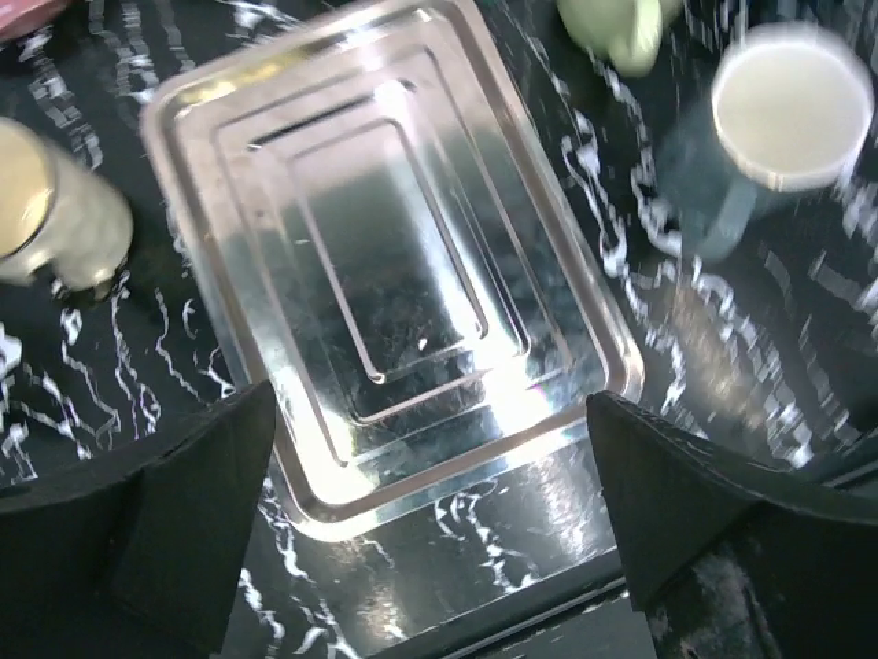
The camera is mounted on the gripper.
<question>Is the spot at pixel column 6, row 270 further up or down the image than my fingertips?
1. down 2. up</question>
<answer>2</answer>
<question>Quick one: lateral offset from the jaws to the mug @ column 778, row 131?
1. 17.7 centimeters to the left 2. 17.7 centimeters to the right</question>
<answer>2</answer>
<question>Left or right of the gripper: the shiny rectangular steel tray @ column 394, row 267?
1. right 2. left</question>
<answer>2</answer>
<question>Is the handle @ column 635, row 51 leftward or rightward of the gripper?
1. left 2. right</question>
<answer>2</answer>
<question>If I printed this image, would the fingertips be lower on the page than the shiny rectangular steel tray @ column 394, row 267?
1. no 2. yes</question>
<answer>2</answer>
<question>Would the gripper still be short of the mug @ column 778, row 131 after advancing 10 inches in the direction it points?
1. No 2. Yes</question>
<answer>1</answer>
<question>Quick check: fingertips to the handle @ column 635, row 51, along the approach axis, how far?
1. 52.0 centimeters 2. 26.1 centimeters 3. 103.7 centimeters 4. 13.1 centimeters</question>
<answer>2</answer>
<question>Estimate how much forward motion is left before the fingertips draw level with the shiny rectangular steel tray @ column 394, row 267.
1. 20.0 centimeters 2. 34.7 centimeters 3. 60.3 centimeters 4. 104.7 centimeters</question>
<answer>1</answer>
